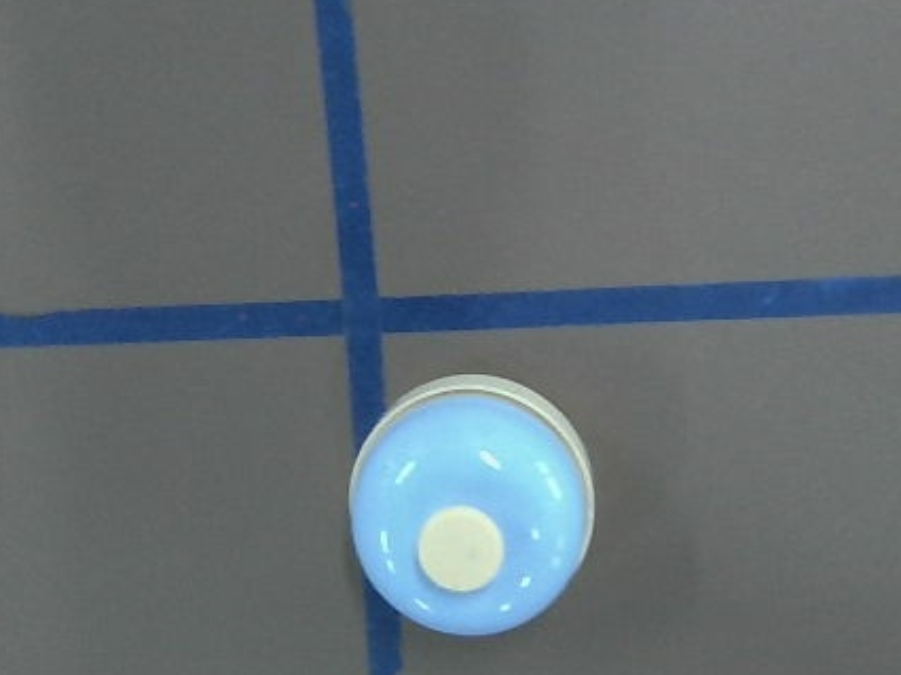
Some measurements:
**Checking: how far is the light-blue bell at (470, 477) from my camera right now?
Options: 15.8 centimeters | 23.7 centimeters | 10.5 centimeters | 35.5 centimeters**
23.7 centimeters

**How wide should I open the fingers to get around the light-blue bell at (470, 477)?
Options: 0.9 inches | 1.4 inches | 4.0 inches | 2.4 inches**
2.4 inches

